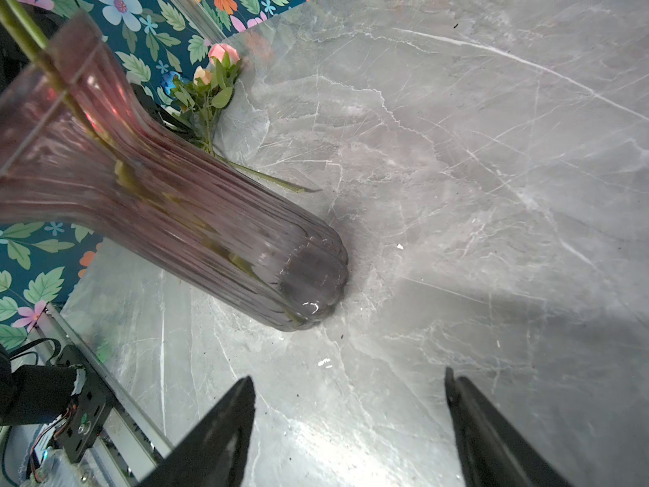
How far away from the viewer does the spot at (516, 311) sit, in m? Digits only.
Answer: 0.173
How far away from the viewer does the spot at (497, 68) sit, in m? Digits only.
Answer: 0.252
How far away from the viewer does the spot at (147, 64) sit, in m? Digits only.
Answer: 0.698
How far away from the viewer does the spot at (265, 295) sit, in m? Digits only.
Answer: 0.196
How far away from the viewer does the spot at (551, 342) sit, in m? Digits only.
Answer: 0.158
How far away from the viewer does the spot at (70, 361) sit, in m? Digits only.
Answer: 0.451
